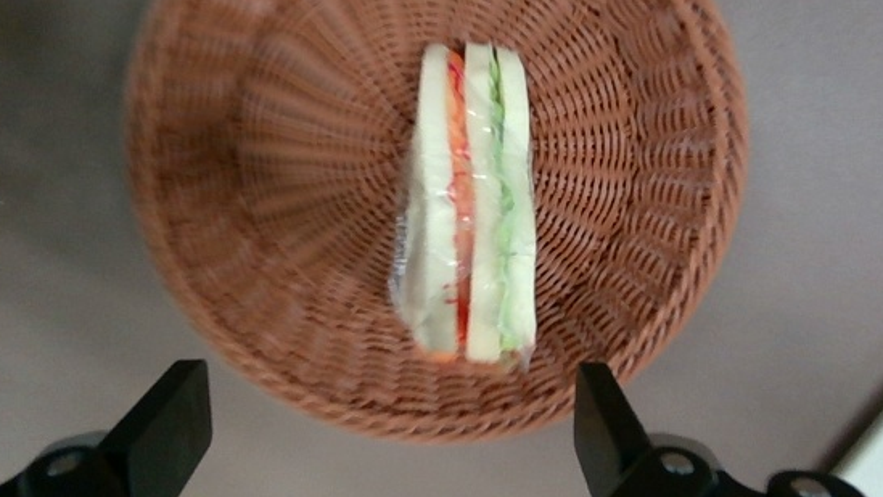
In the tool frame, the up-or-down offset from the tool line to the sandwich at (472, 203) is 0.9in up.
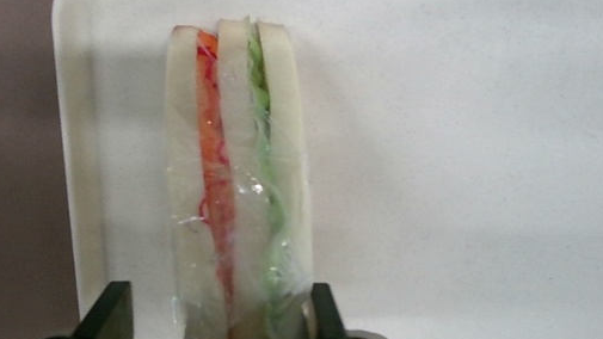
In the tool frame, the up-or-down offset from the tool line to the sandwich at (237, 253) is 1.1in up.
